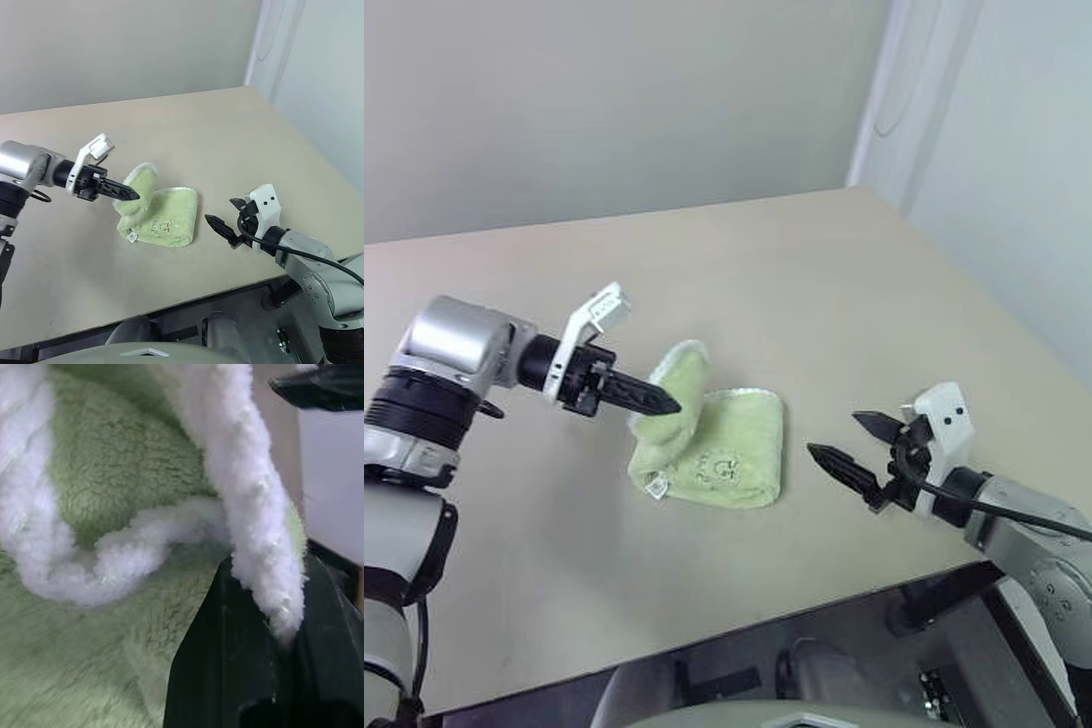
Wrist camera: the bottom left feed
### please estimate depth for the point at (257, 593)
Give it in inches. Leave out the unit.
2.6

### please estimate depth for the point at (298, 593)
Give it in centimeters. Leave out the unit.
6.5

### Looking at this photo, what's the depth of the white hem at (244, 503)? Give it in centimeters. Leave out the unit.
6.6

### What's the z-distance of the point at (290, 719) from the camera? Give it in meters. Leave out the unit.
0.062

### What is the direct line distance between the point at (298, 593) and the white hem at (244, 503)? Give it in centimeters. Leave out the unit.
1.5

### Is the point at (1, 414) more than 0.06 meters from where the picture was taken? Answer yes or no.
yes

